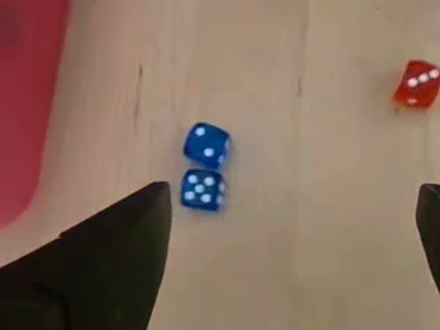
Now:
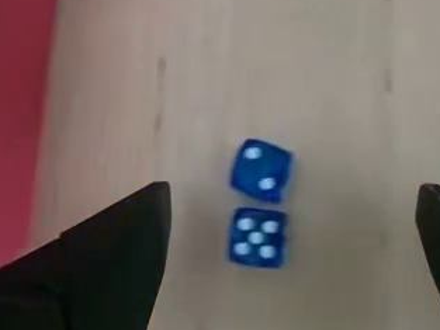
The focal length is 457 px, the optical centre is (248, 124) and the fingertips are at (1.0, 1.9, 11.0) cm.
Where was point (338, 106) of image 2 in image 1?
[264, 103]
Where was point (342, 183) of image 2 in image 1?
[263, 156]
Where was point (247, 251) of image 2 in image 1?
[193, 197]
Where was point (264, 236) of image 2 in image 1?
[205, 187]
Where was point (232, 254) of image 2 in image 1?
[183, 200]
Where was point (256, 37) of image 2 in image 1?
[209, 53]
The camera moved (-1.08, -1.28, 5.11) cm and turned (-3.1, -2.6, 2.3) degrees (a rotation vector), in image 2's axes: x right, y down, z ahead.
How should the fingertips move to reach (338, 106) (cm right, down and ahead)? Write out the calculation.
Match in image 1: (264, 103)
Lens distortion: small
Without the rotation = (264, 103) rotated by (3.1, 2.6, -2.3) degrees = (284, 77)
Parallax in x = 284 − 338 = -54 px
Pixels from centre = 284 − 248 = 36 px
Depth = (focal length × move right − pixels from centre × move ahead) ÷ parallax = (457 × (-1.08) − 36 × 5.11) ÷ (-54) = (-493.56 − 183.96) ÷ (-54) = -677.52 ÷ (-54) = 12.5 cm
Right of the camera = (x − centre x) × depth ÷ focal length = (338 − 248) × 12.5 ÷ 457 = 2.5 cm
Down from the camera = (y − centre y) × depth ÷ focal length = (106 − 124) × 12.5 ÷ 457 = -0.5 cm
From the fingertips = (right, down, depth) − fingertips = (2.5, -0.5, 12.5) − (1.0, 1.9, 11.0) = (1.5, -2.4, 1.5) cm
Is that point where the fingertips would close? no
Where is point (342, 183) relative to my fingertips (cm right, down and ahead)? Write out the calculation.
Match in image 1: (263, 156)
Lens distortion: small
Without the rotation = (263, 156) rotated by (3.1, 2.6, -2.3) degrees = (285, 130)
Parallax in x = 285 − 342 = -57 px
Pixels from centre = 285 − 248 = 37 px
Depth = (focal length × move right − pixels from centre × move ahead) ÷ parallax = (457 × (-1.08) − 37 × 5.11) ÷ (-57) = (-493.56 − 189.07) ÷ (-57) = -682.63 ÷ (-57) = 12.0 cm
Right of the camera = (x − centre x) × depth ÷ focal length = (342 − 248) × 12.0 ÷ 457 = 2.5 cm
Down from the camera = (y − centre y) × depth ÷ focal length = (183 − 124) × 12.0 ÷ 457 = 1.5 cm
From the fingertips = (right, down, depth) − fingertips = (2.5, 1.5, 12.0) − (1.0, 1.9, 11.0) = (1.5, -0.4, 1.0) cm
Is that point where the fingertips would close? maybe
